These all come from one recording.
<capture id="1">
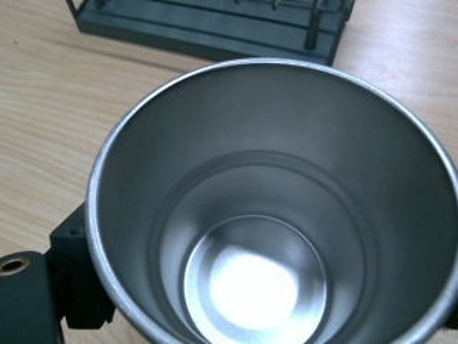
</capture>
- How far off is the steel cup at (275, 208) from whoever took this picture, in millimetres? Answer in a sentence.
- It's 110 mm away.
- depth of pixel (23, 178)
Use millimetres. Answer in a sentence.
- Its depth is about 194 mm.
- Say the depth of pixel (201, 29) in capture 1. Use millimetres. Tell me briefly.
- Maybe 250 mm.
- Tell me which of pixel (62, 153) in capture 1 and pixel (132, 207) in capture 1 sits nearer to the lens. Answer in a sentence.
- Pixel (132, 207) in capture 1 is in front.
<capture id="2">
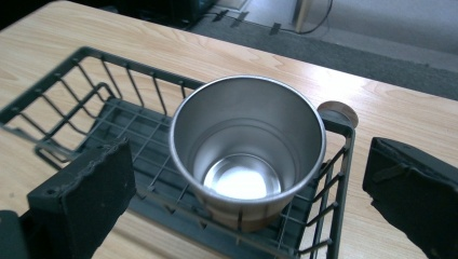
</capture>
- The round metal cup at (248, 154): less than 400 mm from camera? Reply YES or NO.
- YES.
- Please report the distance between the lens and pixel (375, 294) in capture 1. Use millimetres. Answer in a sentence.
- I'd estimate 73 mm.
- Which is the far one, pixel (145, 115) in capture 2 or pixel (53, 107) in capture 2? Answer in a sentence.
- Pixel (145, 115) in capture 2, it's more distant.
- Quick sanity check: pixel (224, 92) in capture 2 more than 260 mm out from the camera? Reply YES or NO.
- NO.
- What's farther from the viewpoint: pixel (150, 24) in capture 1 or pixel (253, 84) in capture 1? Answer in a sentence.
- Pixel (150, 24) in capture 1 is farther.
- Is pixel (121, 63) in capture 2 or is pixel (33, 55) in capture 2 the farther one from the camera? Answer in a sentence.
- Pixel (33, 55) in capture 2 is deeper.
